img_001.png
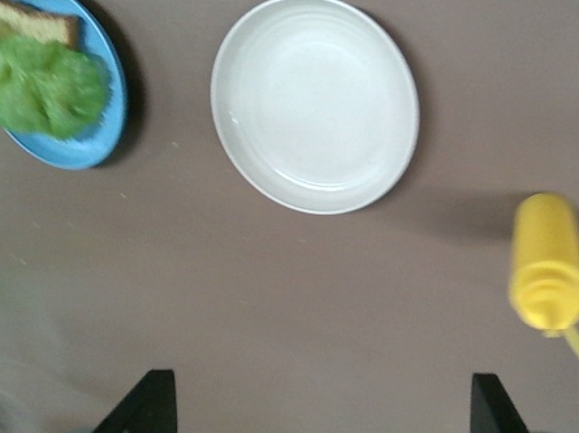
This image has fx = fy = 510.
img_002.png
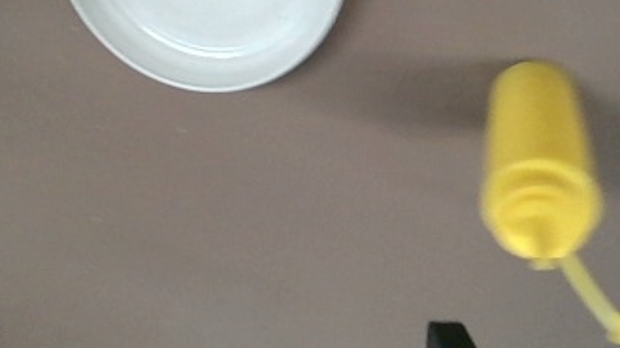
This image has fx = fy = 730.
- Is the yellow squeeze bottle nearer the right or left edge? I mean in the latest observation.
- Right
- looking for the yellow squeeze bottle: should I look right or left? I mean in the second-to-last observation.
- Right
